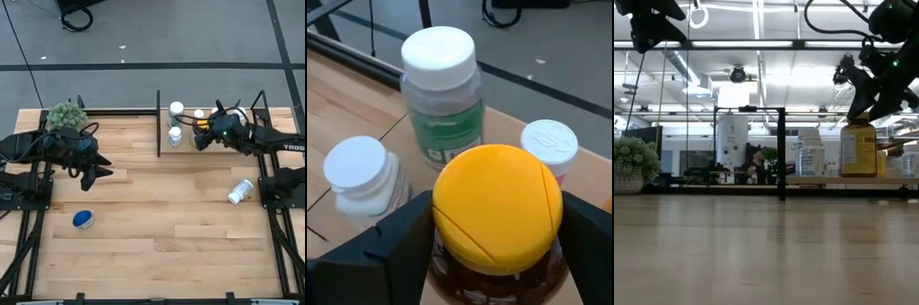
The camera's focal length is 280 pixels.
Question: What's the camera depth reading for the amber bottle at (495, 212)?
Answer: 9.1 cm

Question: What's the distance from my viewpoint to the surface at (597, 49)?
Answer: 176.8 cm

Question: How far back from the lens is the surface at (476, 188)?
Answer: 9.6 cm

Question: Is the camera closer to the surface at (595, 216) than to the surface at (424, 160)?
Answer: Yes

Question: Compute the depth of the surface at (502, 165) in camera coordinates.
Answer: 10.1 cm

Question: When you look at this picture and think about how far things are from the camera, which would you say is nearer, the surface at (342, 24) or the surface at (508, 98)?
Answer: The surface at (508, 98)

Question: Measure how far the amber bottle at (495, 212) and the surface at (342, 24) are from each other.
Answer: 241.5 cm

